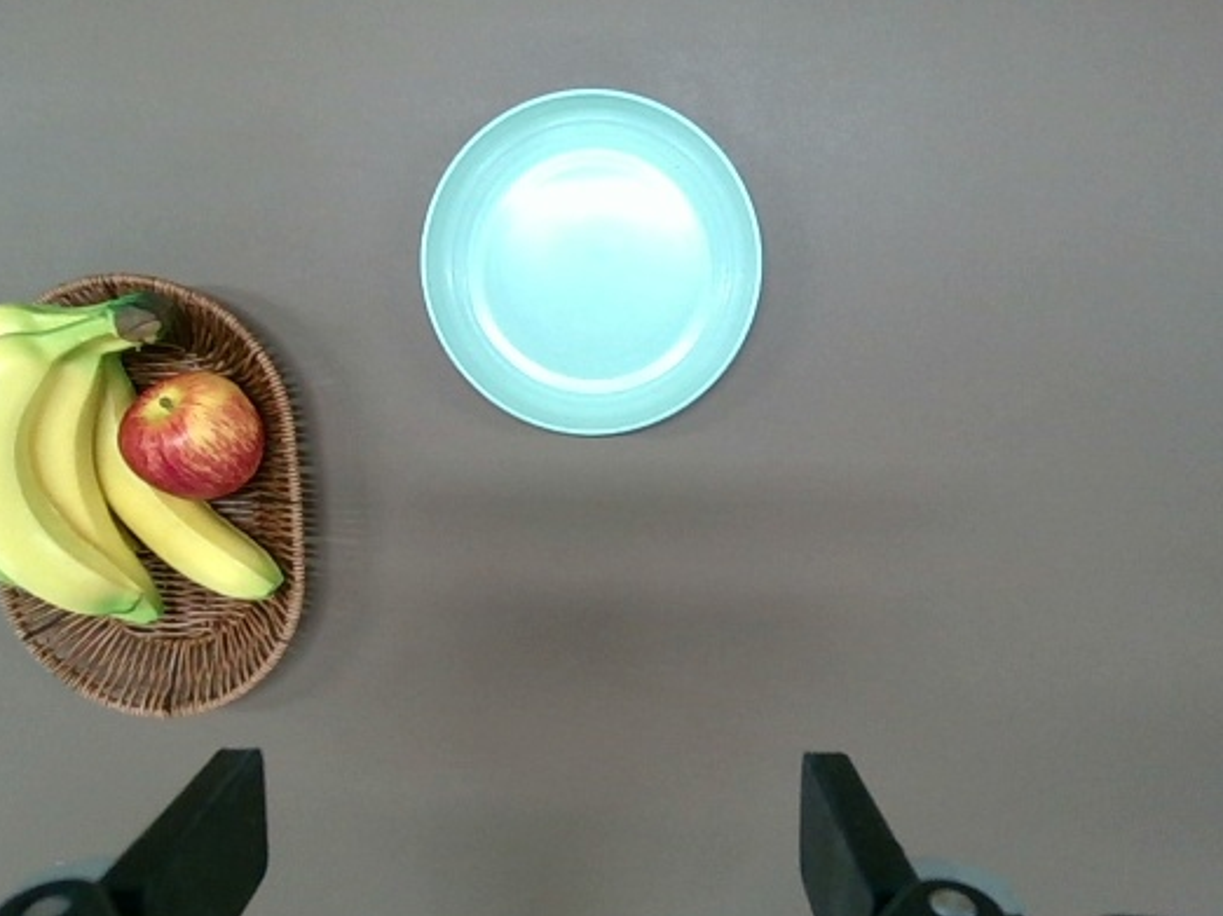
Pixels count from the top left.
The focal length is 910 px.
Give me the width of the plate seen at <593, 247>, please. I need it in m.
0.195 meters

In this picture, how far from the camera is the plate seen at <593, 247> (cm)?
54.0 centimeters

